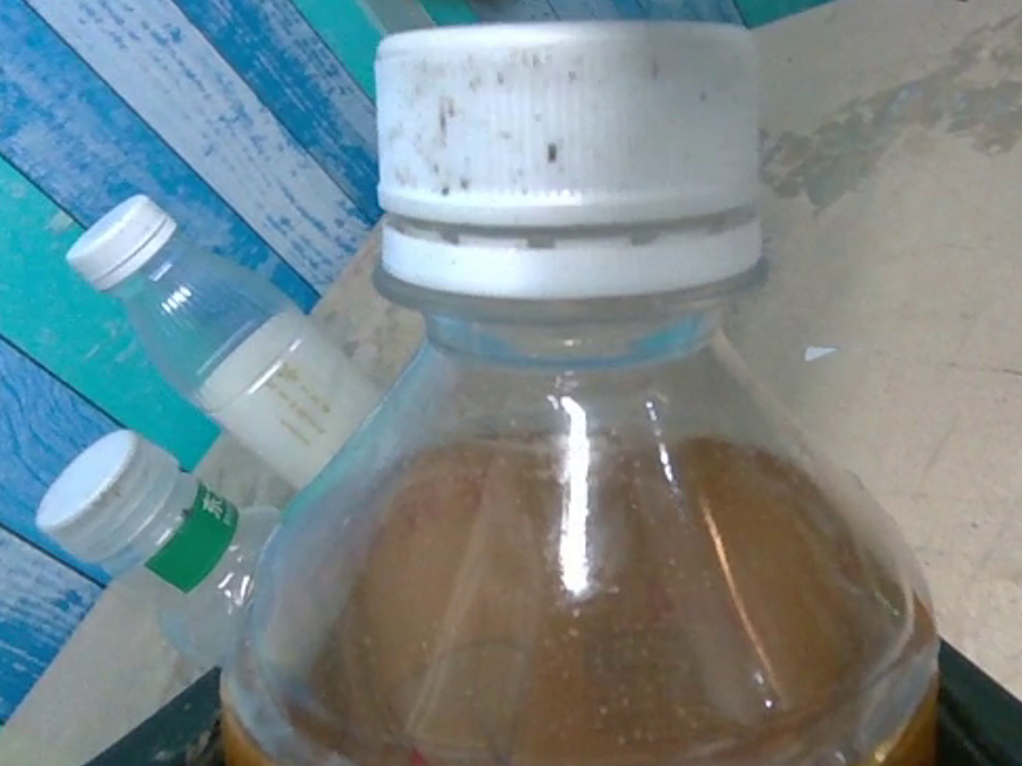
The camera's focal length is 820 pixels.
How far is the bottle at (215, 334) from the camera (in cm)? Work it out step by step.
Actual size ~ 5.9 cm
Edges: (172, 385), (264, 279)
Size in pixels = sqrt((264 - 172)**2 + (385 - 279)**2) = 140 px
Depth = focal length * actual size / size in pixels = 820 * 5.9 / 140 = 34.6 cm
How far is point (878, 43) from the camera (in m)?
0.515
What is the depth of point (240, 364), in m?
0.347
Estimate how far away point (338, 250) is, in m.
0.748
